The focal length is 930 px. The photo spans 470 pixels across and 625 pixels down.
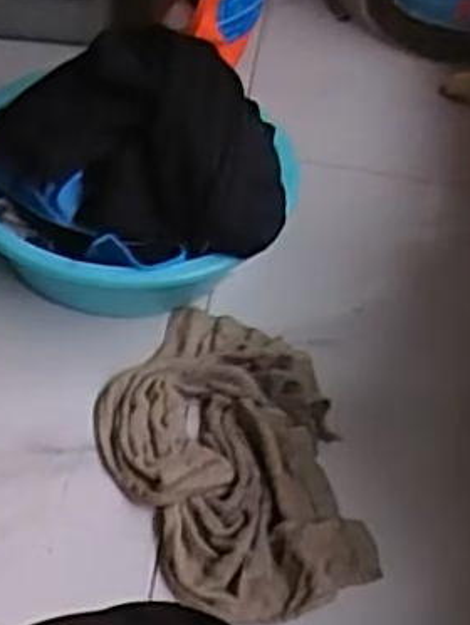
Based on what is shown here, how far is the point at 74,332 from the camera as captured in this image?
98.5 cm

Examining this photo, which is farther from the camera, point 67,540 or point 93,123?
point 93,123

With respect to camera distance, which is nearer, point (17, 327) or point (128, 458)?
point (128, 458)

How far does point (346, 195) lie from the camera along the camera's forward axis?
1.16 meters

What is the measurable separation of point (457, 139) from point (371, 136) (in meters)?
0.11

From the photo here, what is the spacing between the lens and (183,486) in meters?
0.83

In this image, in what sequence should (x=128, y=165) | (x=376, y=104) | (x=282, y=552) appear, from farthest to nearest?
(x=376, y=104), (x=128, y=165), (x=282, y=552)

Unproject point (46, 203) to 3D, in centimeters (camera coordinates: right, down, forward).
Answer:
(-18.8, -10.9, 91.3)

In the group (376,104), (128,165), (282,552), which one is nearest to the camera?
(282,552)

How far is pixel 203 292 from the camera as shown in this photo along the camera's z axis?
39.67 inches

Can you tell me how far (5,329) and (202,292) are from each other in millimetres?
213

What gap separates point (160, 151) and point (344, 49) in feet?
1.81

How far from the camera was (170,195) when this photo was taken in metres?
0.90

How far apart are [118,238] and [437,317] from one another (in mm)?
426

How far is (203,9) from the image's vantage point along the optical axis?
116.5 cm

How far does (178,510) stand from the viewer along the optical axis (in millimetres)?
821

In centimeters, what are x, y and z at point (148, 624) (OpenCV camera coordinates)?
(-3.6, 12.7, 38.9)

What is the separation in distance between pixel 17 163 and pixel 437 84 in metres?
0.65

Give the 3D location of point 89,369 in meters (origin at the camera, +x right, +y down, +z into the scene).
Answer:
(-0.151, 0.059, 0.965)

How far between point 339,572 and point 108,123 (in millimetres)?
457

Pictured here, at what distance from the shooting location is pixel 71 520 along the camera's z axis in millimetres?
826

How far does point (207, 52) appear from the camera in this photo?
927mm
